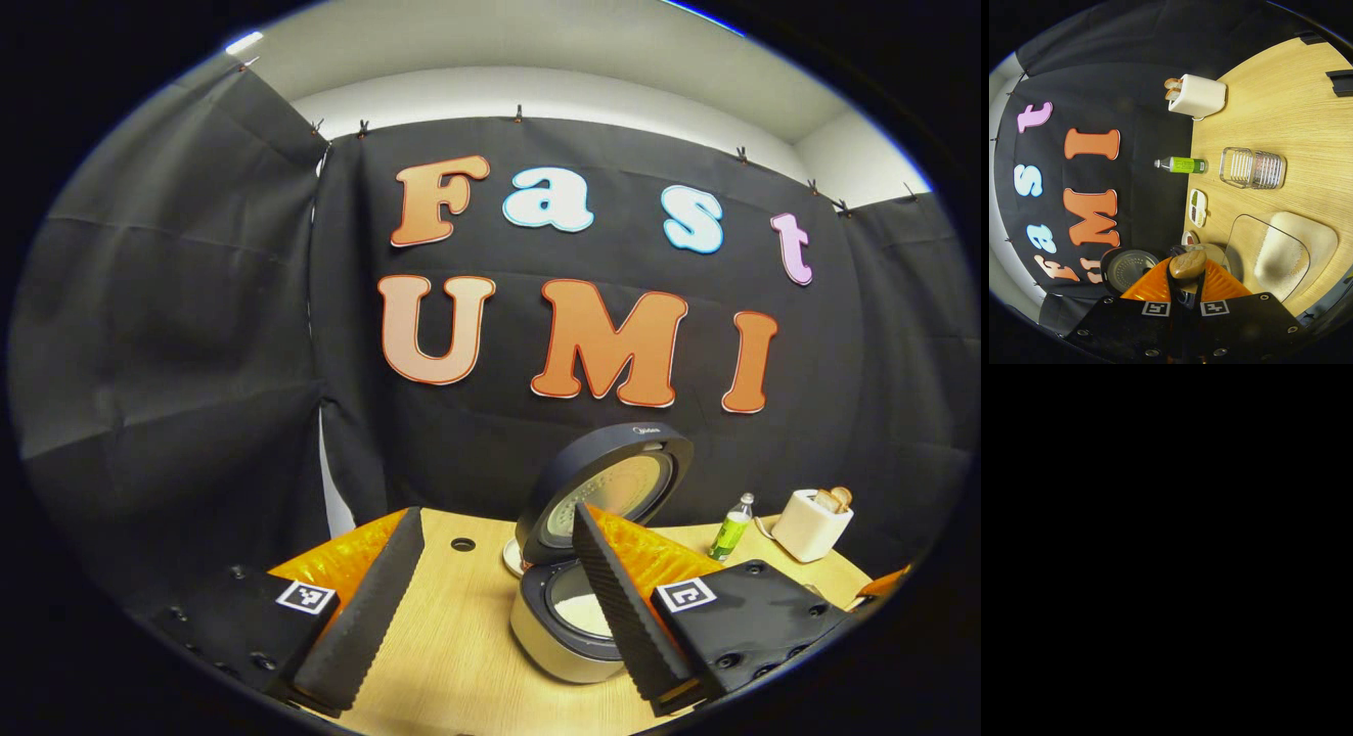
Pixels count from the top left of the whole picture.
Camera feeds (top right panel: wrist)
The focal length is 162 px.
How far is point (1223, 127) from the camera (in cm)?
50.4
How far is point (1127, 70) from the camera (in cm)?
61.7
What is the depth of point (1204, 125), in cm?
64.9
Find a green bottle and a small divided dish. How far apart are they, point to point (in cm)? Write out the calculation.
Green bottle: at (1182, 165), depth ≈ 58.1 cm
Small divided dish: at (1198, 207), depth ≈ 67.5 cm
Gap in the image plane ≈ 20.0 cm
Depth gap = 67.5 − 58.1 = 9.4 cm
Straight-line distance = √(gap in the image plane² + depth gap²) = √(20.0² + 9.4²) = 22.1 cm
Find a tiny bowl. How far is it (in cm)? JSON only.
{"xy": [1189, 238], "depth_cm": 77.3}
